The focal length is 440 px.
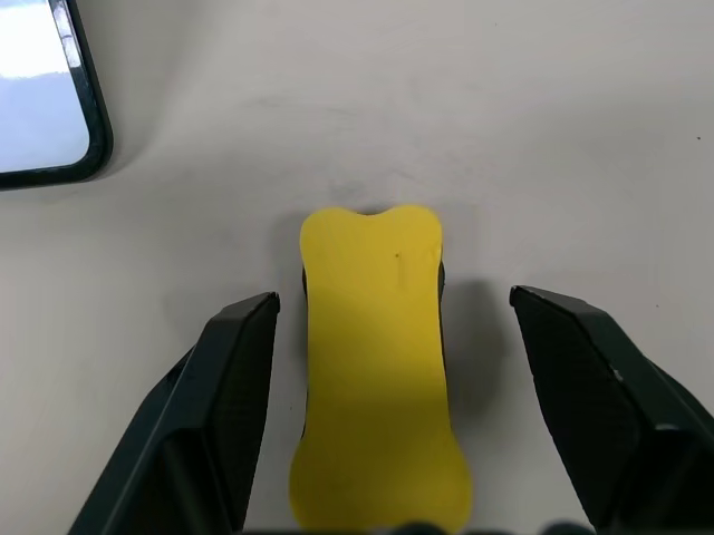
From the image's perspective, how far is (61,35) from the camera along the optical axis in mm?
108

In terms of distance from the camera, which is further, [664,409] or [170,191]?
[170,191]

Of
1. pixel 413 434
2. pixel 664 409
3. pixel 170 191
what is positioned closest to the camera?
pixel 664 409

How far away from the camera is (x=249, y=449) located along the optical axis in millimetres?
74

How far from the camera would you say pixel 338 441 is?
0.084 meters

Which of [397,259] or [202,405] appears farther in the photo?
[397,259]

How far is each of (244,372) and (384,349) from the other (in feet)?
0.097

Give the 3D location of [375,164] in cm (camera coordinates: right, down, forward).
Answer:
(0.7, -2.9, 12.5)

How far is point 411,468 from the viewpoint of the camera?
8.2 centimetres

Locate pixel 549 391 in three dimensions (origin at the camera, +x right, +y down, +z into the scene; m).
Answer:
(0.039, 0.025, 0.087)

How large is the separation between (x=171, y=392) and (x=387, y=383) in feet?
0.135

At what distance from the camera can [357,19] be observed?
0.127 m

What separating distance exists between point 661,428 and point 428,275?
0.053 metres

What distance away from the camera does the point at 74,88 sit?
0.111m

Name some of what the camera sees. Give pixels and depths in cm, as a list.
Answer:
- eraser (377, 362): 8.9 cm
- table (469, 124): 12.7 cm

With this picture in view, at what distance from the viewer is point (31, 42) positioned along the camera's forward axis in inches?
4.21

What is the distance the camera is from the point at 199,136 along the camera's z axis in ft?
0.407

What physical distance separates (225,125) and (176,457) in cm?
9.3
